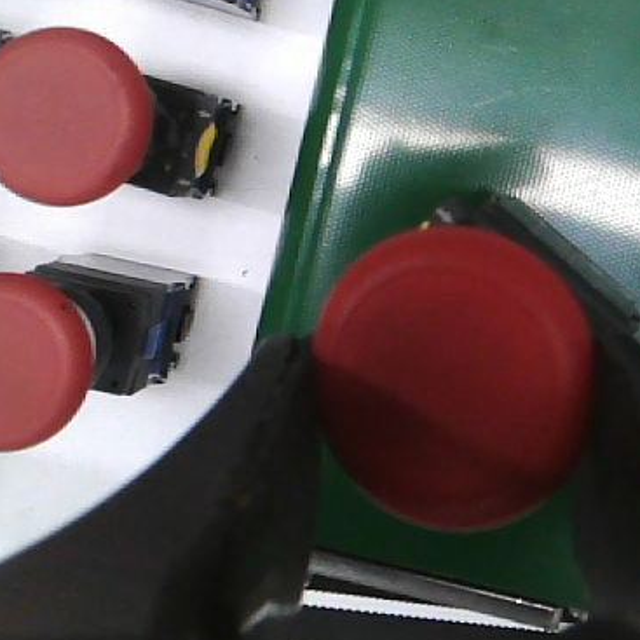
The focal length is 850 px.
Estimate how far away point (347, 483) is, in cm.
18.6
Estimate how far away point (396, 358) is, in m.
0.114
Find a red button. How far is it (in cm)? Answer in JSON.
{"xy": [454, 351], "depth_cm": 11.3}
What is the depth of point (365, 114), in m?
0.186
